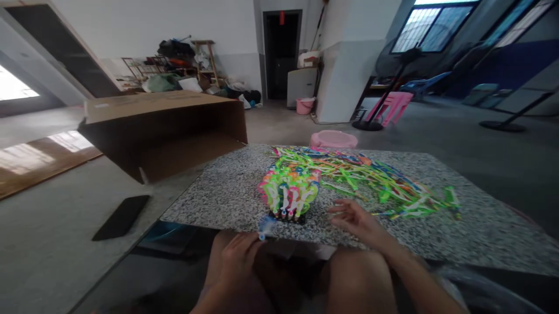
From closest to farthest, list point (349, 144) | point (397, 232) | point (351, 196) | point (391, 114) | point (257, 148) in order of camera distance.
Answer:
point (397, 232), point (351, 196), point (257, 148), point (349, 144), point (391, 114)

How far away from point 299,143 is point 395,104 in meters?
1.640

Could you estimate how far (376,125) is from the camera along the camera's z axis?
2.302 metres

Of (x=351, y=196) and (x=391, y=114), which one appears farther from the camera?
(x=391, y=114)

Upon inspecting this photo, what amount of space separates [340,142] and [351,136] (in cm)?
14.0

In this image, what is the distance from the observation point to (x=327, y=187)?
1.793ft

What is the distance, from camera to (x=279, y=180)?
380 mm

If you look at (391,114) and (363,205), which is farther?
(391,114)

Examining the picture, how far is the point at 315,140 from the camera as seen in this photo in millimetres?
1041

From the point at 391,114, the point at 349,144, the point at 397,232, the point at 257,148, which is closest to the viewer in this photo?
the point at 397,232

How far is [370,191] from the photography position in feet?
1.744

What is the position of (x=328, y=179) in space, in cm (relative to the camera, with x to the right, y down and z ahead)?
(23.0, 11.5, 57.8)

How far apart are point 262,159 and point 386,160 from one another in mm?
634

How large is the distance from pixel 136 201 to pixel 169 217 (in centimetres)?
18.0

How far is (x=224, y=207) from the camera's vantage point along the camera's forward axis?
478 mm

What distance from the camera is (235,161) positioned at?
70.9 cm

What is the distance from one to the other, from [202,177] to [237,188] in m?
0.194

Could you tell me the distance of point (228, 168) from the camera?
0.658 m

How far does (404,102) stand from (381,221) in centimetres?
245.7

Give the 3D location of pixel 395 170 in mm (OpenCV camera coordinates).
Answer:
(535, 69, 602)

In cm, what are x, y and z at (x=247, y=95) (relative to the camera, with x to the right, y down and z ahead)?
(-57.1, -190.7, 311.7)

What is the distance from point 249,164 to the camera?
68.0cm
